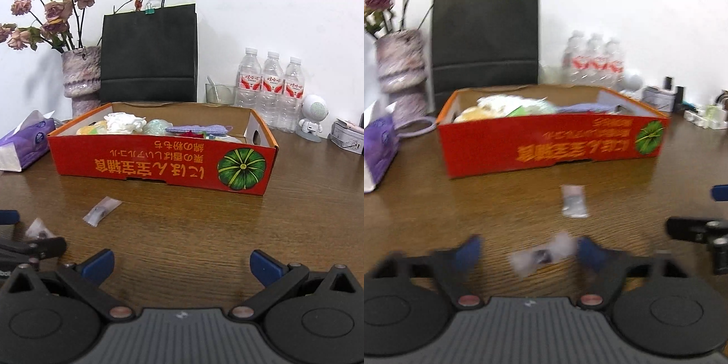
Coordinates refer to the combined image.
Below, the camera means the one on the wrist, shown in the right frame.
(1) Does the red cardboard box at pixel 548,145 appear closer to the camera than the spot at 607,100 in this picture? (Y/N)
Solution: Y
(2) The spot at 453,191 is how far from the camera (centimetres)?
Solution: 21.8 cm
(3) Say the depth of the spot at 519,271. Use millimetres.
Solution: 144 mm
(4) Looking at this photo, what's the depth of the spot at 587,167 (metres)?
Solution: 0.274 m
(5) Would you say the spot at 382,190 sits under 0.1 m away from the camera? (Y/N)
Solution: N
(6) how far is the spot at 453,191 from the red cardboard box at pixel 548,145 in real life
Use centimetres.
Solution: 12.3 cm
